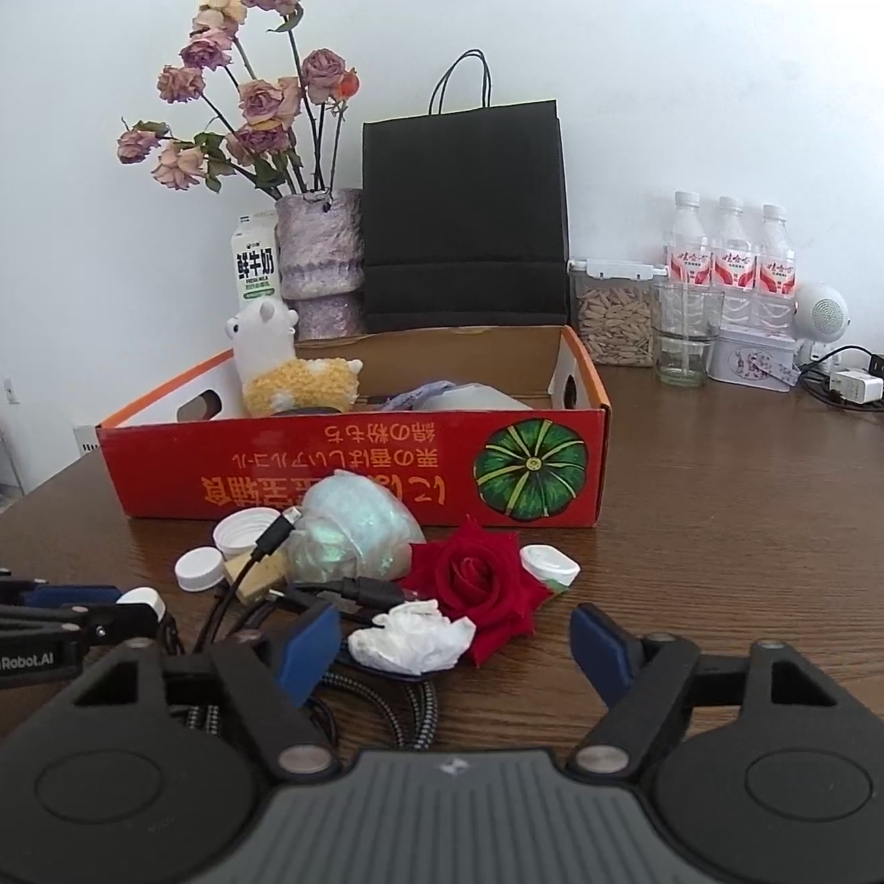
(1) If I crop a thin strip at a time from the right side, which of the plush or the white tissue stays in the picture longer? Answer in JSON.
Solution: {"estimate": "the plush"}
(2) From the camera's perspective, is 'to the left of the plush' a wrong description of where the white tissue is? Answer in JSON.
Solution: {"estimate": "yes"}
